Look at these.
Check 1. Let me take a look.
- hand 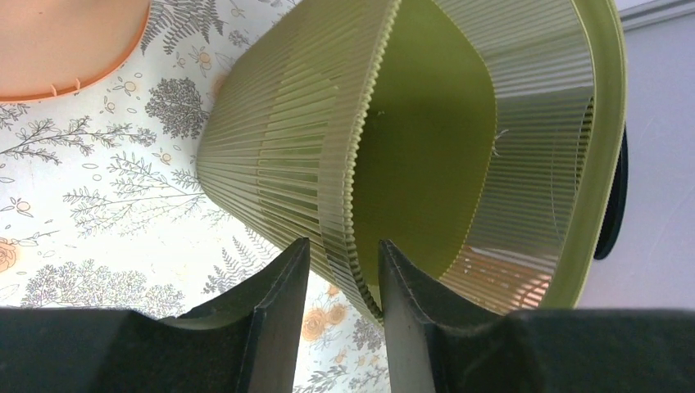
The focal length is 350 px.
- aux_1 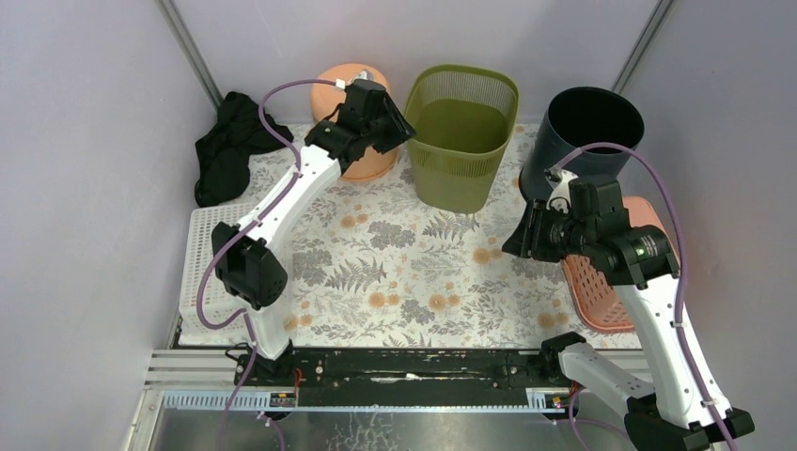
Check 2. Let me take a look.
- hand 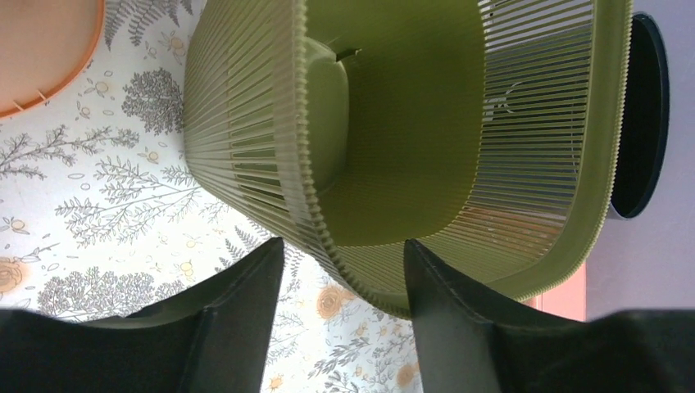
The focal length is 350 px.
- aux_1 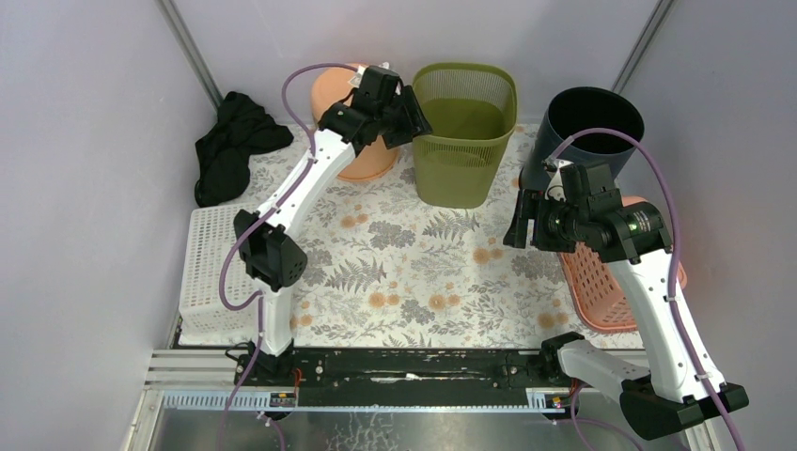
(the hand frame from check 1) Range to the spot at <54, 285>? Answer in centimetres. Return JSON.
{"result_cm": 30.0}
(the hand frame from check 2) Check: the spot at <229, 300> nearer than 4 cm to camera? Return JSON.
{"result": false}
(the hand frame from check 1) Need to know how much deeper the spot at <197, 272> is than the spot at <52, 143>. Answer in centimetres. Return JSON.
{"result_cm": 8.3}
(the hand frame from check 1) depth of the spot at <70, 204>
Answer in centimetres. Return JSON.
{"result_cm": 30.5}
